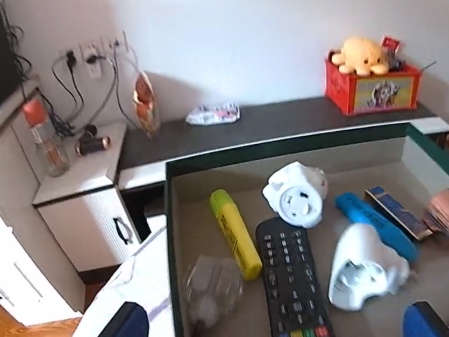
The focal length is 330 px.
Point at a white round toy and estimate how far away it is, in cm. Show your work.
Position in the image: (297, 197)
Edge pixels: (266, 184), (323, 203)
Apparent size = √((323 − 266)² + (203 − 184)²) = 60 px
True size ≈ 5.1 cm
Depth = focal length × true size / apparent size = 330 × 5.1 / 60 = 28.0 cm
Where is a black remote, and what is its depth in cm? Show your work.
Position in the image: (294, 294)
Edge pixels: (266, 301), (320, 289)
Apparent size = √((320 − 266)² + (301 − 289)²) = 55 px
True size ≈ 4.1 cm
Depth = focal length × true size / apparent size = 330 × 4.1 / 55 = 24.6 cm
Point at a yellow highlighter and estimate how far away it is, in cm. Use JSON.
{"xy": [234, 240], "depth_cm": 28.1}
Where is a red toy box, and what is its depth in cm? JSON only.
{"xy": [370, 86], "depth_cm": 108.5}
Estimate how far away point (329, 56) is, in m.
1.151
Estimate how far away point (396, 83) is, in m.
1.096
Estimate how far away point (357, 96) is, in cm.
109.8
